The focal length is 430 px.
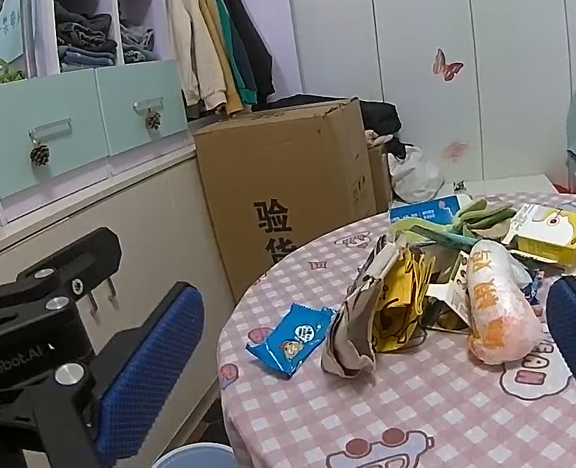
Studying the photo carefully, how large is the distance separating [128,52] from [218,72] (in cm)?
31.3

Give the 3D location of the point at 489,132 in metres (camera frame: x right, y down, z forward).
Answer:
(0.802, -0.396, 1.530)

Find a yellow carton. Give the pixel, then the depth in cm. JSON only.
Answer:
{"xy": [553, 229], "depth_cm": 37.2}

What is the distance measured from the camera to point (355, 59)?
1.61 metres

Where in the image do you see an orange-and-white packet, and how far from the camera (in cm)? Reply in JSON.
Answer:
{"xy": [497, 310], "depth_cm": 28.8}

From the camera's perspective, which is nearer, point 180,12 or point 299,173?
point 299,173

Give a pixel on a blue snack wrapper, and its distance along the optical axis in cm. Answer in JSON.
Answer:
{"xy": [291, 339], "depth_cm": 38.0}

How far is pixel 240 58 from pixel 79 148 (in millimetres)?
664

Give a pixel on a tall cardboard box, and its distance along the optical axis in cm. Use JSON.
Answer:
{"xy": [283, 191], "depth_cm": 117.1}

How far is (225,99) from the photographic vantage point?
4.465 feet

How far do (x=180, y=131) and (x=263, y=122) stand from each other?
13.69 inches

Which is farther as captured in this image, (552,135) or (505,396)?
(552,135)

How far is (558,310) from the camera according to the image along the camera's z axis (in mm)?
97

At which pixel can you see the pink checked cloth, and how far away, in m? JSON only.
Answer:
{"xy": [443, 427], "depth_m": 0.252}

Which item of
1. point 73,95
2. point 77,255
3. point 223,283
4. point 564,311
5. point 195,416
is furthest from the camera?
point 223,283

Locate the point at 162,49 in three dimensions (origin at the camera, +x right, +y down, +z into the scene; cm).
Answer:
(-44.0, -58.2, 127.6)

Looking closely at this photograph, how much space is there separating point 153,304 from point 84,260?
100.3 cm

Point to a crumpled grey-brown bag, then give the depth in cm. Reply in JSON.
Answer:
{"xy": [353, 337], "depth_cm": 28.9}

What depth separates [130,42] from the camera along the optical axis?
1157 mm

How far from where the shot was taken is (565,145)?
1.43m

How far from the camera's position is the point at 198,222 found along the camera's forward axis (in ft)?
4.20

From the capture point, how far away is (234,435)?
0.33m

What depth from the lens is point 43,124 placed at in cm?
85.6
